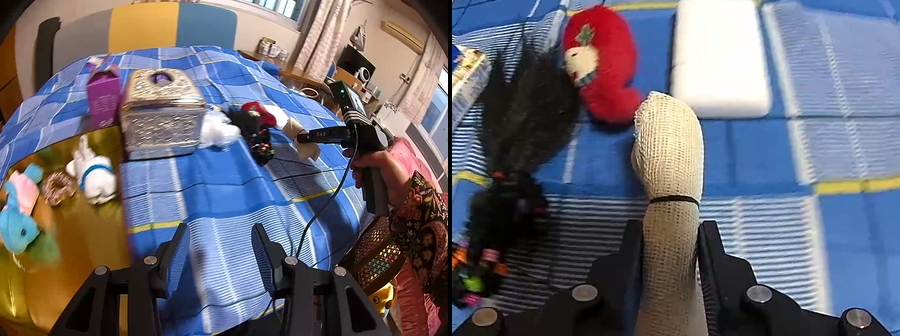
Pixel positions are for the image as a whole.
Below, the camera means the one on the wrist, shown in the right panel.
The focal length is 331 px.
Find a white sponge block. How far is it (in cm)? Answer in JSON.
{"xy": [720, 58], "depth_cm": 19.9}
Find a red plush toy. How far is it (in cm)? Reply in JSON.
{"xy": [599, 64], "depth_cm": 18.6}
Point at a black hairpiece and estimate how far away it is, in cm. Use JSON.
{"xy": [522, 122], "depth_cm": 17.4}
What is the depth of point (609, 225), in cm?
16.9
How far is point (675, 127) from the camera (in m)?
0.130
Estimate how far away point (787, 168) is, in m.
0.178
